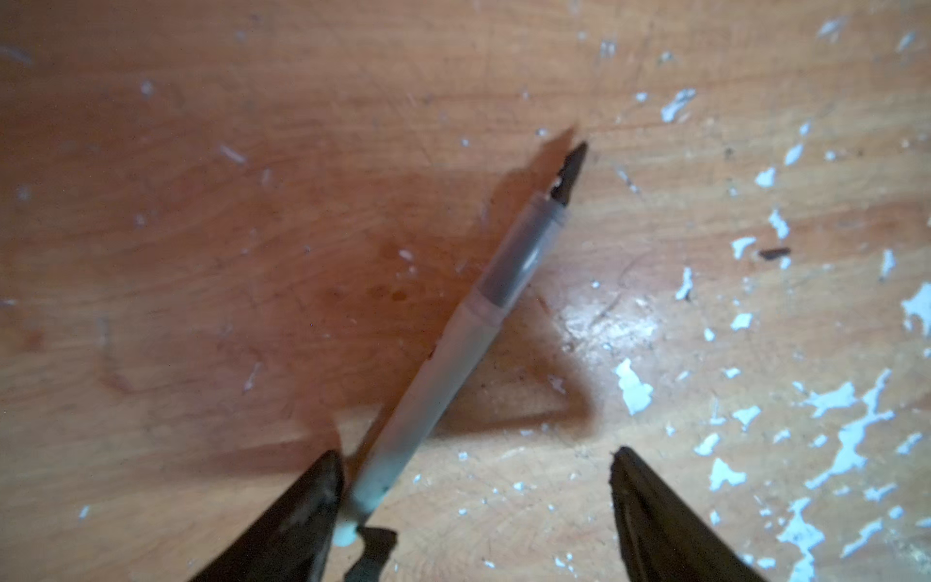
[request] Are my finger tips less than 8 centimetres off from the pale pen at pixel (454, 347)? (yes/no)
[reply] yes
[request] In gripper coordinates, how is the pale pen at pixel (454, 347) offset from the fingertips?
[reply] left: 0.4 centimetres / up: 3.4 centimetres / forward: 0.8 centimetres
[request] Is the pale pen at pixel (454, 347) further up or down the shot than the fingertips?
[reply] up
